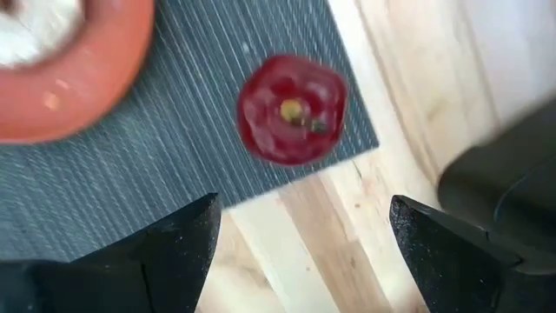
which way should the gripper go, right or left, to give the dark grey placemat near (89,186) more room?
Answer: right
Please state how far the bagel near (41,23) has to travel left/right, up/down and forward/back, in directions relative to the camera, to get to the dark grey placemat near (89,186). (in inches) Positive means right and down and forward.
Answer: 0.1, 4.2, 1.7
